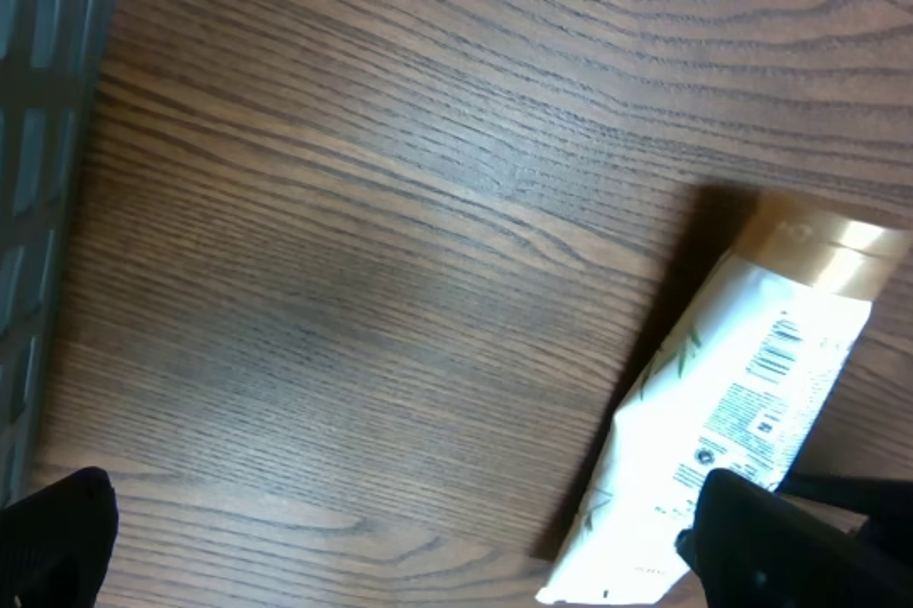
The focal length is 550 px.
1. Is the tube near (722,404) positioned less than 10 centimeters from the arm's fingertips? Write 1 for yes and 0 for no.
0
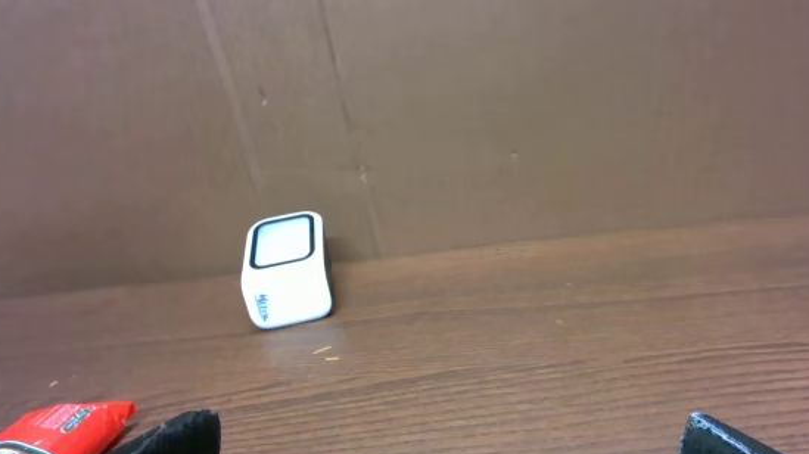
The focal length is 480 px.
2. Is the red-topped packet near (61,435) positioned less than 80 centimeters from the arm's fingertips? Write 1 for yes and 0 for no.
1
